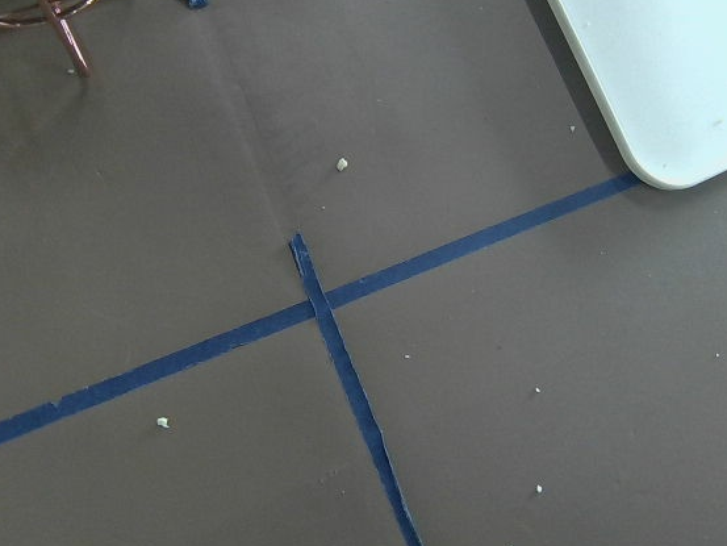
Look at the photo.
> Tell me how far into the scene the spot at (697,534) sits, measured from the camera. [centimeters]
35.2 cm.
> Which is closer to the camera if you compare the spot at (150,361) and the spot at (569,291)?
The spot at (150,361).
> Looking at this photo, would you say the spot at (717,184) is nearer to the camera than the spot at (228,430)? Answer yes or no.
No.
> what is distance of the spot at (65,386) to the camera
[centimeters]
29.2 cm.
